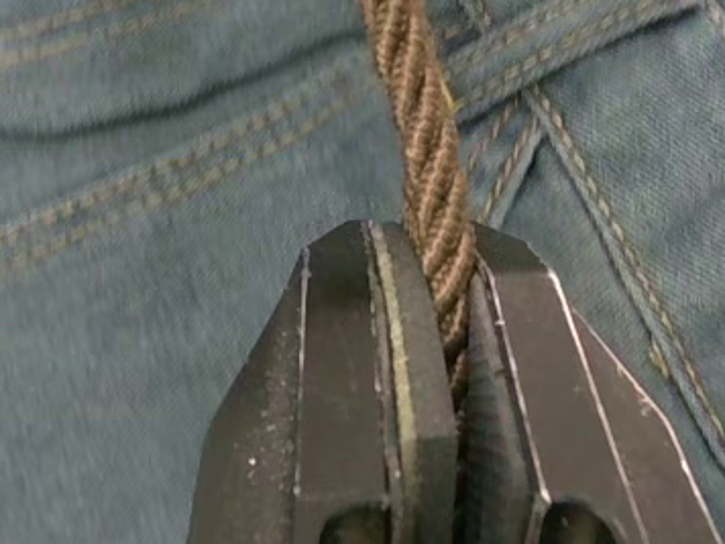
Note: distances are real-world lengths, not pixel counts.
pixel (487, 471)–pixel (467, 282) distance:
1.7 cm
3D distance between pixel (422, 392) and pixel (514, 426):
0.8 cm
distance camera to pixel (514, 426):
6.5 cm
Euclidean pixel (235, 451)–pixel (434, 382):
1.6 cm
